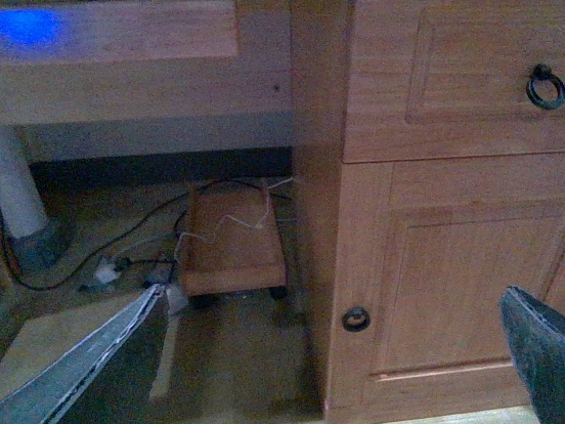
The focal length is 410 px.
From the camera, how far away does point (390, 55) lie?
1.284 ft

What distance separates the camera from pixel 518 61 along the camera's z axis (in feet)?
1.330

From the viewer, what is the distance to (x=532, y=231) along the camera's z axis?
20.97 inches

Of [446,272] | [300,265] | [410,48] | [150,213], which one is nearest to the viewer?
[410,48]

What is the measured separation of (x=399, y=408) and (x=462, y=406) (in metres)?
0.115

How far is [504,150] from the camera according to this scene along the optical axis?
45.8cm

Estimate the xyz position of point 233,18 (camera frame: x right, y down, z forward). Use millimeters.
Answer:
(-44, -177, 372)

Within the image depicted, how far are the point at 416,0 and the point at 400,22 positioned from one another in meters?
0.022

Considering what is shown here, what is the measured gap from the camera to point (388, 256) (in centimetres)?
52.9

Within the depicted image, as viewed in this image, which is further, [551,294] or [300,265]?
[300,265]

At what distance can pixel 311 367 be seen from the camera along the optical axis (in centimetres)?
89.3

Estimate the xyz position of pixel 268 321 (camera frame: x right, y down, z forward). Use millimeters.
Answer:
(-36, 286, 1071)

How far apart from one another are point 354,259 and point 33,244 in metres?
1.058

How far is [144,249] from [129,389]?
135.7 cm

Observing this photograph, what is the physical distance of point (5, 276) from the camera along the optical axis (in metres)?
1.156

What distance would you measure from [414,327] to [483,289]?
115 millimetres

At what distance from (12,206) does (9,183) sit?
6.6 cm

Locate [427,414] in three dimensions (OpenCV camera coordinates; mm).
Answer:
(255, 356, 706)

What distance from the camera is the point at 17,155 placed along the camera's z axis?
1.094 meters

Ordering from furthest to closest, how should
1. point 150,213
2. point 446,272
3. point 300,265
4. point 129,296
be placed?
point 150,213 → point 129,296 → point 300,265 → point 446,272

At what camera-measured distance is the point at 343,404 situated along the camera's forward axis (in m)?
0.675

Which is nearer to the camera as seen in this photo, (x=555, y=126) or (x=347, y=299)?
(x=555, y=126)

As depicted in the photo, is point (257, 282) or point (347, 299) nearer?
point (347, 299)
